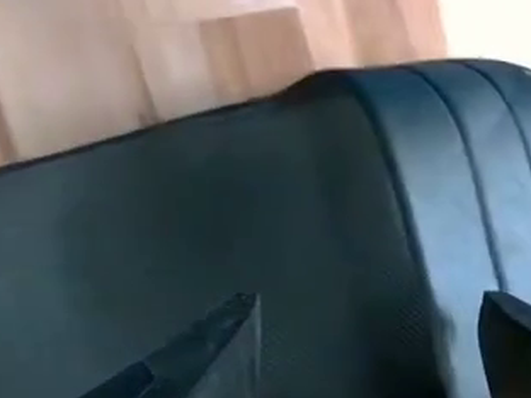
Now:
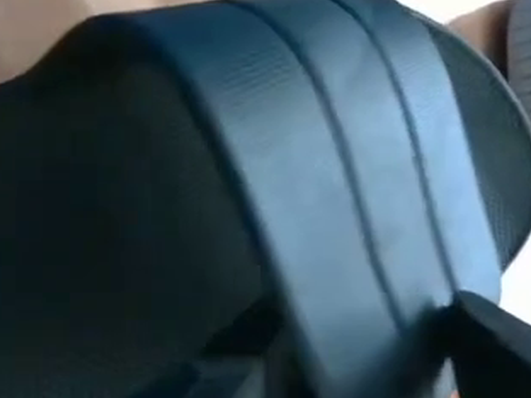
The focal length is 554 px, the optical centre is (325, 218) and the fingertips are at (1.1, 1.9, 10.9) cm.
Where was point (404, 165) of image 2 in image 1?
[527, 197]
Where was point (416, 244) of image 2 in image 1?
out of view
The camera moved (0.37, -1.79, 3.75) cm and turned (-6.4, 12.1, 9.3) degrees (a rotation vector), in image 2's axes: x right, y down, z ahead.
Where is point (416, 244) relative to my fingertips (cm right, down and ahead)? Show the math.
Same point in image 1: out of view, so can't triangulate
Estimated depth ≈ 9.5 cm
Right of the camera = (x − centre x) × depth ÷ focal length = (416 − 325) × 9.5 ÷ 554 = 1.6 cm
Down from the camera = (y − centre y) × depth ÷ focal length = (244 − 218) × 9.5 ÷ 554 = 0.4 cm
From the fingertips = (right, down, depth) − fingertips = (1.6, 0.4, 9.5) − (1.1, 1.9, 10.9) = (0.5, -1.5, -1.4) cm
Would closing now pinch that exact spot? no
